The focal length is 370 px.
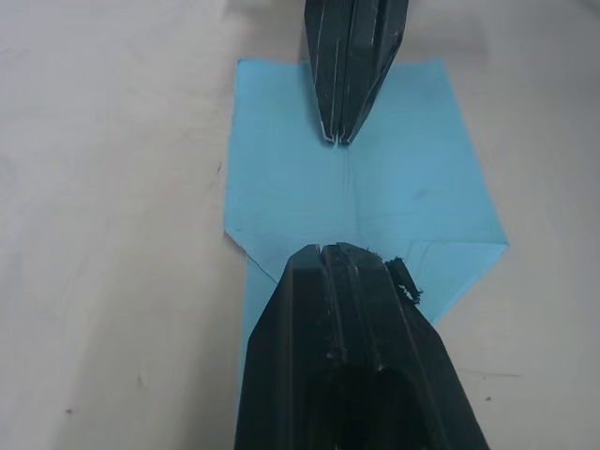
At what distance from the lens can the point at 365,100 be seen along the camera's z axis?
115 millimetres

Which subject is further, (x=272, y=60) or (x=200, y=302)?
(x=272, y=60)

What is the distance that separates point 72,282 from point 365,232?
0.267 ft

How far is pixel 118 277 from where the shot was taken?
0.10 meters

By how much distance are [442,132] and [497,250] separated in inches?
1.74

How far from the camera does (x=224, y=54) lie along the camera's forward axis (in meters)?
0.14

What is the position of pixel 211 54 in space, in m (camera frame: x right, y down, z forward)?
(-0.035, -0.067, 0.144)

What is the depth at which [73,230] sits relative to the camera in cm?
10.8

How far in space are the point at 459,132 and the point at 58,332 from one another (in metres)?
0.13

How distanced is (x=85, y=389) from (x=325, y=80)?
10.7 cm

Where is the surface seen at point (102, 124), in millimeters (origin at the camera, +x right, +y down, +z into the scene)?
(-70, -35, 129)

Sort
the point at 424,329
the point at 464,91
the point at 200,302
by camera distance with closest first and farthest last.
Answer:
the point at 424,329, the point at 200,302, the point at 464,91

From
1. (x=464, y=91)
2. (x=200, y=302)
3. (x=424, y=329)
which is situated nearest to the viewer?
(x=424, y=329)

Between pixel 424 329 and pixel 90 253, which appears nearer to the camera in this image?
pixel 424 329

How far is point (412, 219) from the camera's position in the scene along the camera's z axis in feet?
0.34

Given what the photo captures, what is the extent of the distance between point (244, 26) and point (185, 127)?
0.06 metres

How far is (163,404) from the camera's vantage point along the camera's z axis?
0.08 metres

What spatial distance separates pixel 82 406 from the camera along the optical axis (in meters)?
0.09

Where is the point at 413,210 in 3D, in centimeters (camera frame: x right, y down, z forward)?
(3.2, -0.4, 10.4)

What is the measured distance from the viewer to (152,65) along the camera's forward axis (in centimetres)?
14.4

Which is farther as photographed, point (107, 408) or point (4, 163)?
point (4, 163)

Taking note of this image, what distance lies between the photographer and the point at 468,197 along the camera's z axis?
110 mm
